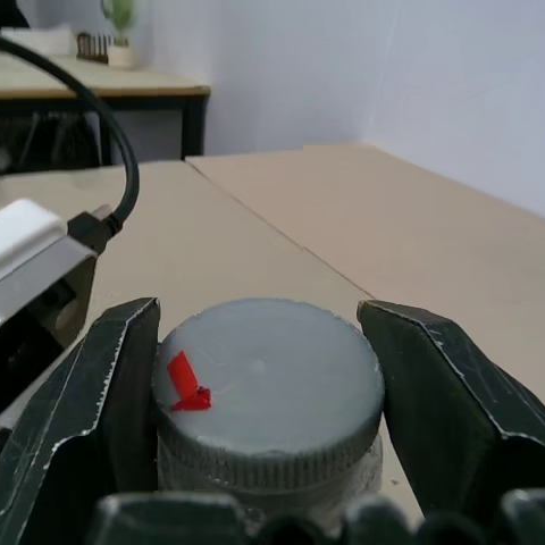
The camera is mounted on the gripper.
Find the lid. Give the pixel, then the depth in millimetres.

263,385, 81 mm

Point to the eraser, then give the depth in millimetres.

The camera can't see the eraser from here.

